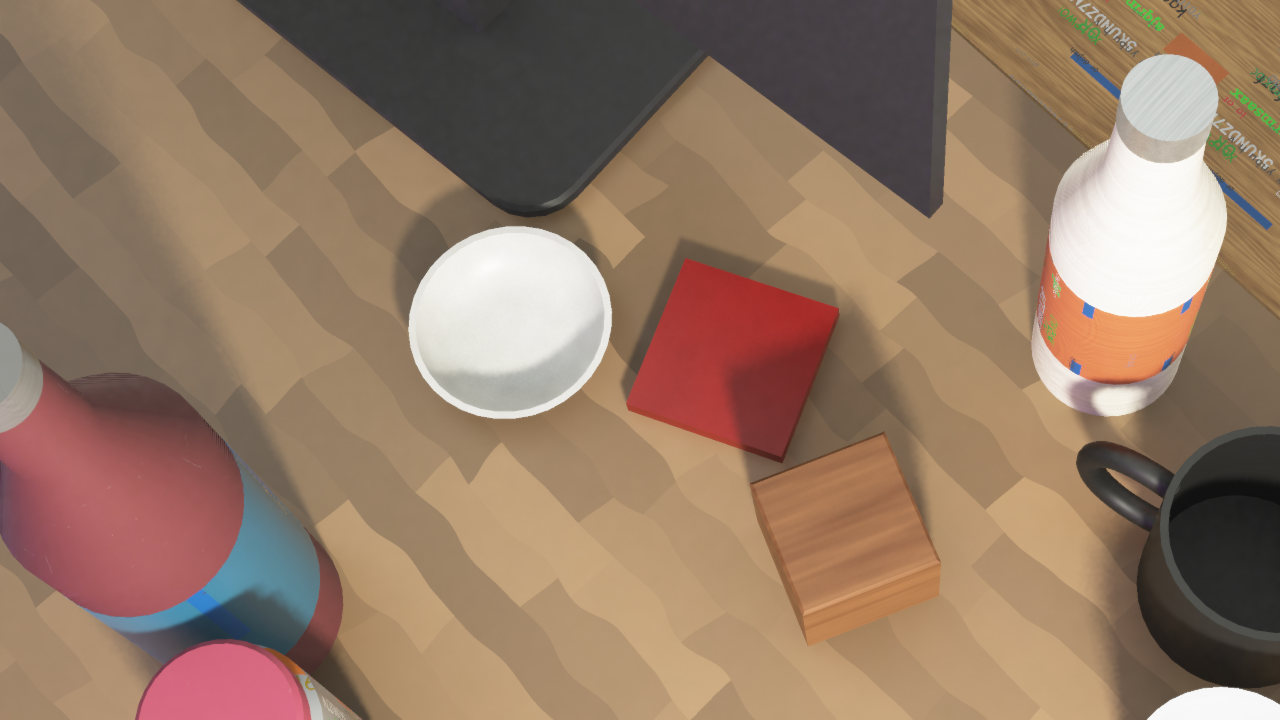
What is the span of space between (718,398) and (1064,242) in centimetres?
18.6

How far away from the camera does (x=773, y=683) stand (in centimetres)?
89.7

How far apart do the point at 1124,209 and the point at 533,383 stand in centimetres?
28.3

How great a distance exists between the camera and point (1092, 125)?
1.878 meters

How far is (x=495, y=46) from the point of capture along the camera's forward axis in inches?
39.09

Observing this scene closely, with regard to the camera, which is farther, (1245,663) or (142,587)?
(1245,663)

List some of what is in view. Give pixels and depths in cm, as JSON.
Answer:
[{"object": "mug", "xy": [1206, 551], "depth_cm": 89.2}, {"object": "bowl", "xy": [510, 322], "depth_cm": 95.5}]

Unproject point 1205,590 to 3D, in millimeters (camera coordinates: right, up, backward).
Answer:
(220, -90, -887)

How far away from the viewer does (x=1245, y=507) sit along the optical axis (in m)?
0.896

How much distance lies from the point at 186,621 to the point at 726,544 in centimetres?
23.0

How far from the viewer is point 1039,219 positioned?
0.950 m

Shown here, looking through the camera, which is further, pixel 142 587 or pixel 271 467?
pixel 271 467

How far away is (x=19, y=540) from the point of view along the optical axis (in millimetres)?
736

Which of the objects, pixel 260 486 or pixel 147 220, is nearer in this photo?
pixel 260 486

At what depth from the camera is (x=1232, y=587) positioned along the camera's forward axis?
0.886 metres

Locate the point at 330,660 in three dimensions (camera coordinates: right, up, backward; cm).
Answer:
(-12.5, -12.1, -91.9)

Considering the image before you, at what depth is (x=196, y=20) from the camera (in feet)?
3.361

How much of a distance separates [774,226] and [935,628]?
184mm
